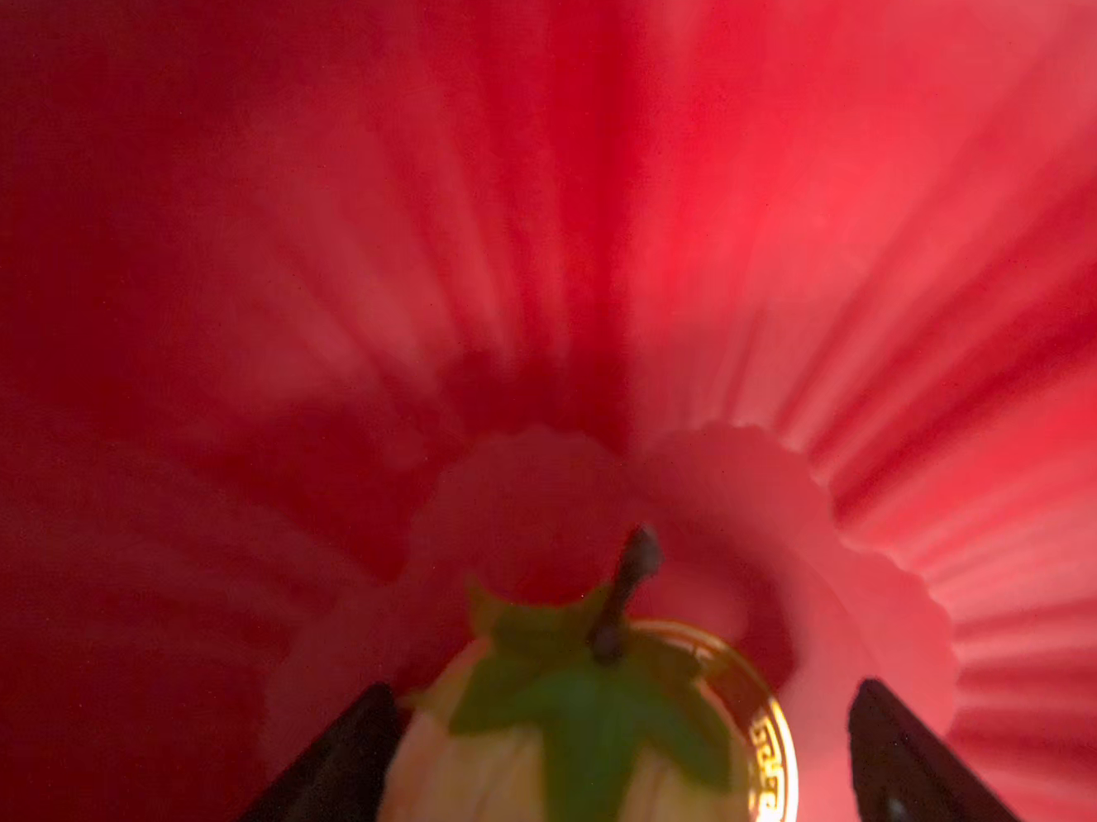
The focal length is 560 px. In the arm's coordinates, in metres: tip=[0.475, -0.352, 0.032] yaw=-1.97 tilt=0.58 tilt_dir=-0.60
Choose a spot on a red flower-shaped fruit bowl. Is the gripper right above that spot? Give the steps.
Red flower-shaped fruit bowl: pixel (382, 245)
Going straight down, the gripper lands at: (617, 716)
Gap right in the image ≈ -0.035 m
Gap up in the image ≈ 0.069 m
Image right, in the arm's axes = (cos(yaw), sin(yaw)) = (cos(-1.97), sin(-1.97)) = (-0.389, -0.921)
Image up, in the arm's axes = (-sin(yaw), cos(yaw)) = (0.921, -0.389)
Move = gap right × image right + gap up × image up = -0.035 × (-0.389, -0.921) + 0.069 × (0.921, -0.389) = (0.077, 0.005) m
New position = tip + move = (0.475, -0.352) + (0.077, 0.005) = (0.552, -0.347) m
Distance to move = √(0.077² + 0.005²) = 0.077 m
Lined up (within 0.02 m)? 0.077 ≥ 0.02, so no
